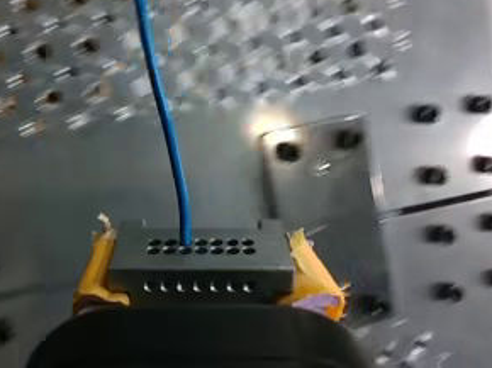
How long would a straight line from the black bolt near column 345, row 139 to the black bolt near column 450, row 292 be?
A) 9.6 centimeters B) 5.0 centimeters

A

